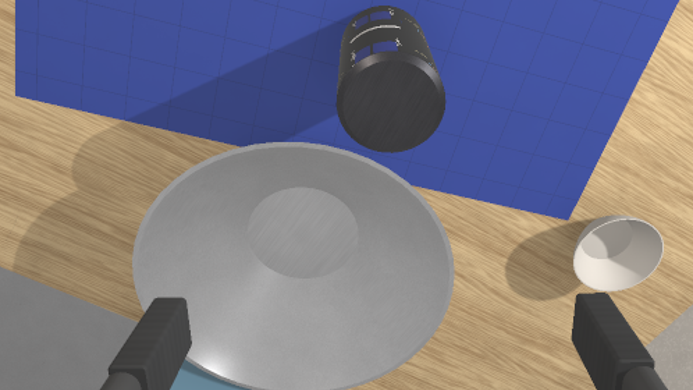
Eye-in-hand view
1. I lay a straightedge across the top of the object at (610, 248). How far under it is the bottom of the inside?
0.027 meters.
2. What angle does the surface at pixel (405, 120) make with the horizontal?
0°.
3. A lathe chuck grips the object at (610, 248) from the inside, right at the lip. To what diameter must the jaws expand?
0.078 meters.
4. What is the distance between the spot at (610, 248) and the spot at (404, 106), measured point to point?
0.305 meters.
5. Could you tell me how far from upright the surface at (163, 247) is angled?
45°.
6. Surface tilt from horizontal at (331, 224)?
0°.
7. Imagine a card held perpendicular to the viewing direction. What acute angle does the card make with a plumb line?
58°.
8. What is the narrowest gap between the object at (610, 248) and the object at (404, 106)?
0.204 meters.
